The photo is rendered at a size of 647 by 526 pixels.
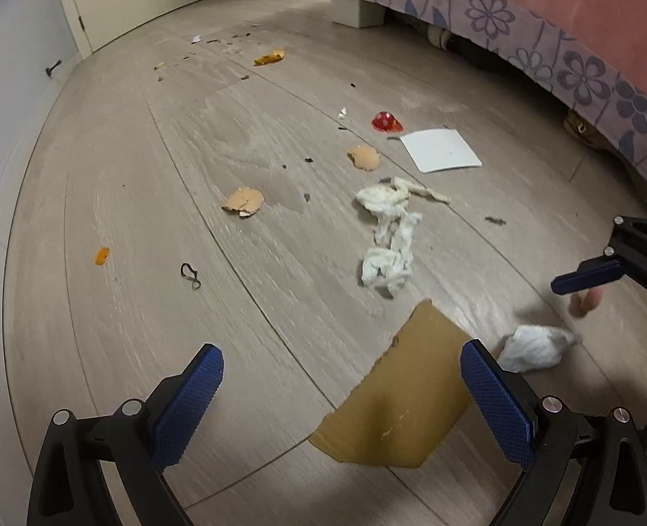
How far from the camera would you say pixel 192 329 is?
190 mm

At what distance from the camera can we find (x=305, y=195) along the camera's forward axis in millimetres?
241

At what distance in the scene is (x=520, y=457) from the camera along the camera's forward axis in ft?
0.18

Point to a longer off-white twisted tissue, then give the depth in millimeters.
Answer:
(391, 235), 214 millimeters

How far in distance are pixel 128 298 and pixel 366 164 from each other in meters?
0.24

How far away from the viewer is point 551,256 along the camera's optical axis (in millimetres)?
198

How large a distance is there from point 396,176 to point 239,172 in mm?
145

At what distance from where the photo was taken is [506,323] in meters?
0.18

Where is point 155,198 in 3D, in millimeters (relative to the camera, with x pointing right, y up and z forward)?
(-169, 64, 255)

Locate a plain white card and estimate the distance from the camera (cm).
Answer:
(440, 150), 25.9 cm

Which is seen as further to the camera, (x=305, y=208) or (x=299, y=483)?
(x=305, y=208)

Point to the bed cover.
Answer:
[581, 12]

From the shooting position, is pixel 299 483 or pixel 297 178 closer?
pixel 299 483

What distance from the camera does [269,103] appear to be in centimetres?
32.0

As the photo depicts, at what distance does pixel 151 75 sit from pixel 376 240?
60.5 cm

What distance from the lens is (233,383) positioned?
0.17 m

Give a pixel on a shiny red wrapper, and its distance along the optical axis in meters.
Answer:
(386,122), 0.275 meters

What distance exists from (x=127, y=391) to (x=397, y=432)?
192mm

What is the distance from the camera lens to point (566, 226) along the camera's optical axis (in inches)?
8.34

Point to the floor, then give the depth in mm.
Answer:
(154, 154), 292 mm

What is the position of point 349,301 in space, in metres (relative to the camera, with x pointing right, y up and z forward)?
(0.017, -0.026, 0.194)

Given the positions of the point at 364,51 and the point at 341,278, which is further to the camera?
the point at 364,51
